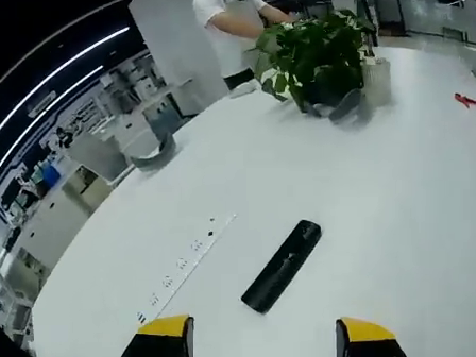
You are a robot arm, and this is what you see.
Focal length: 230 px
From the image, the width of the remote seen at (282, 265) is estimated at 1.6 inches.
